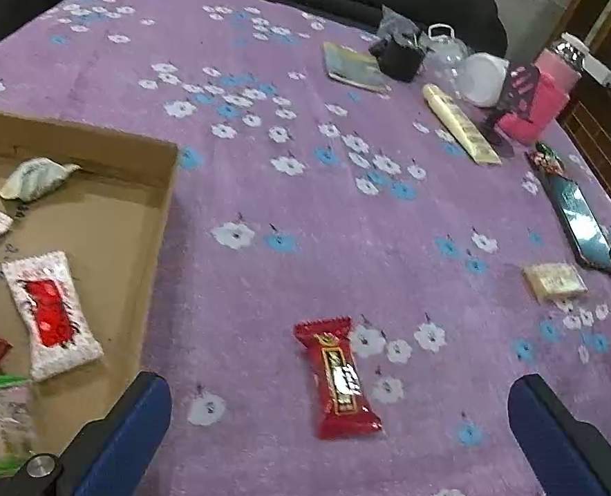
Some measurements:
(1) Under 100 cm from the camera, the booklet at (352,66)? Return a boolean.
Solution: True
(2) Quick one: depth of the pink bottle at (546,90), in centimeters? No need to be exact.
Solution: Around 48 cm.
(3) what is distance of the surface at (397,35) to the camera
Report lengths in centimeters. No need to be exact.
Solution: Around 54 cm.
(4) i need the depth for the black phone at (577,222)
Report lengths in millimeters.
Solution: Around 435 mm.
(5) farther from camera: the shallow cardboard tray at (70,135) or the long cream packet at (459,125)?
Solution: The long cream packet.
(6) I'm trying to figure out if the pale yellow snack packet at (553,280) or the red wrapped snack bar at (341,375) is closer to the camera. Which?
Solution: The red wrapped snack bar.
